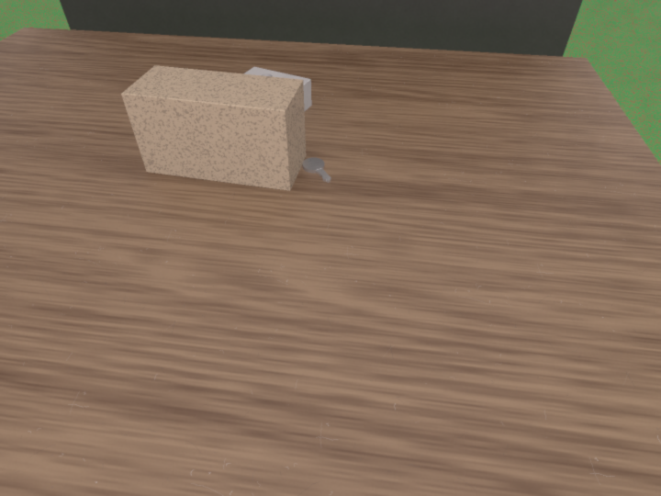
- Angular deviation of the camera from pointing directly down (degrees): 46
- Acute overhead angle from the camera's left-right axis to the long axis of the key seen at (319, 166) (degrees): 52
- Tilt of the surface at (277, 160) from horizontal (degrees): 90
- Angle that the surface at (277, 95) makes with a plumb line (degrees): 90
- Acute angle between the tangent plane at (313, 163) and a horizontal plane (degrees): 1
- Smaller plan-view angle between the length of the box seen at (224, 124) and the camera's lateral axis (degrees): 12
